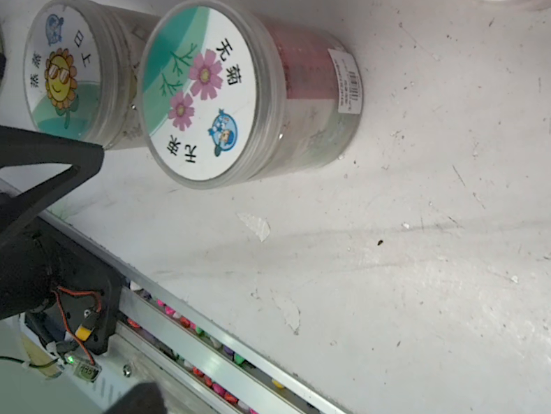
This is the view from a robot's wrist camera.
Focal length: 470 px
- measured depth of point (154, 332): 42.9 cm.
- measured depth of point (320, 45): 24.7 cm.
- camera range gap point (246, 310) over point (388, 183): 8.8 cm.
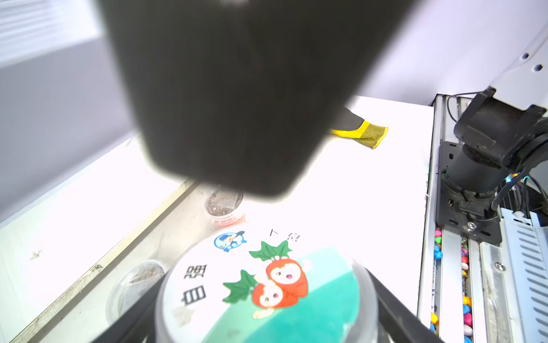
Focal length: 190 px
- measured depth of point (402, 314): 6.5 cm.
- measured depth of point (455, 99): 50.3 cm.
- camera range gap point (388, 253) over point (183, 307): 21.1 cm.
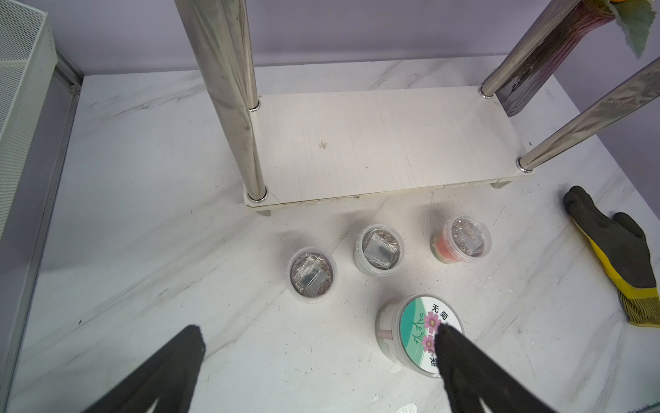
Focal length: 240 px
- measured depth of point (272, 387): 31.4 cm.
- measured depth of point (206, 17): 12.4 cm.
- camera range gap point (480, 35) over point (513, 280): 20.8 cm.
